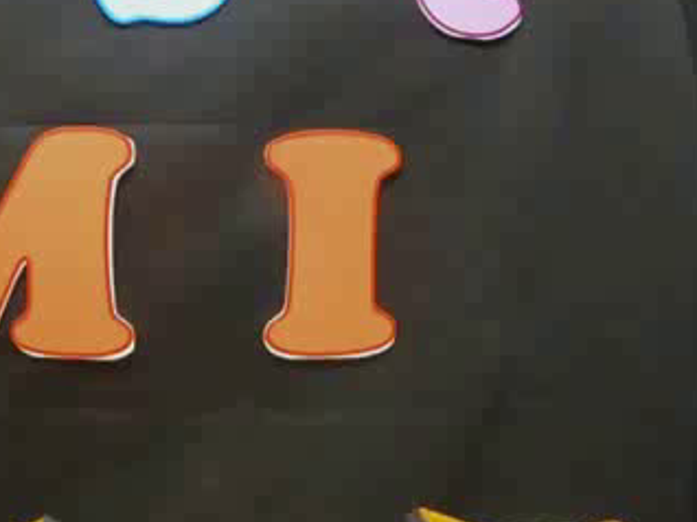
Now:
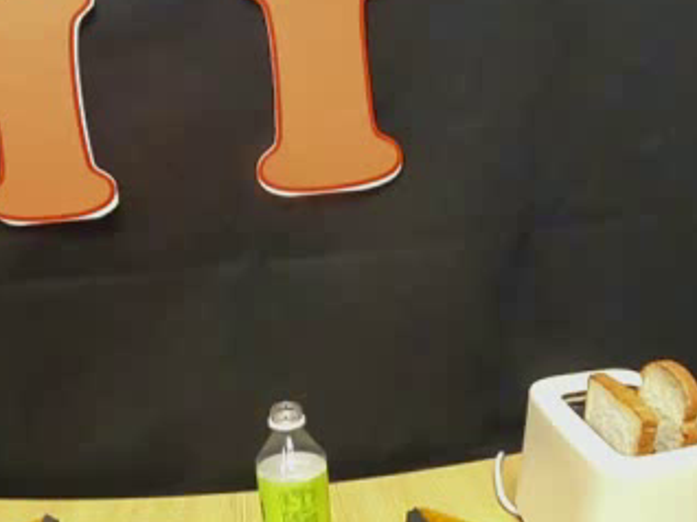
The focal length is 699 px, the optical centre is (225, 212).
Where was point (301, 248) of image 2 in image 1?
[294, 404]
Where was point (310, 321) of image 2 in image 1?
[294, 470]
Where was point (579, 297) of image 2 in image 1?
[539, 465]
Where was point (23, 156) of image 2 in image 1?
[49, 296]
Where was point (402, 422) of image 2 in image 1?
out of view
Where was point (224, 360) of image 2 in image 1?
[212, 496]
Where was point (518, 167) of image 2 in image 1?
[498, 341]
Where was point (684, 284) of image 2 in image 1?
[636, 457]
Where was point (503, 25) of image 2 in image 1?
[501, 211]
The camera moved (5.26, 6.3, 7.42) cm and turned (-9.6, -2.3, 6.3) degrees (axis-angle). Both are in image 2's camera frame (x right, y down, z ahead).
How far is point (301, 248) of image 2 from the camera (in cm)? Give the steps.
In image 1: (294, 404)
Lens distortion: too large to triangulate
Estimated depth: about 76.7 cm
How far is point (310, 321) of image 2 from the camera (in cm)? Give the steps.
In image 1: (294, 470)
Lens distortion: too large to triangulate
Estimated depth: about 77.7 cm
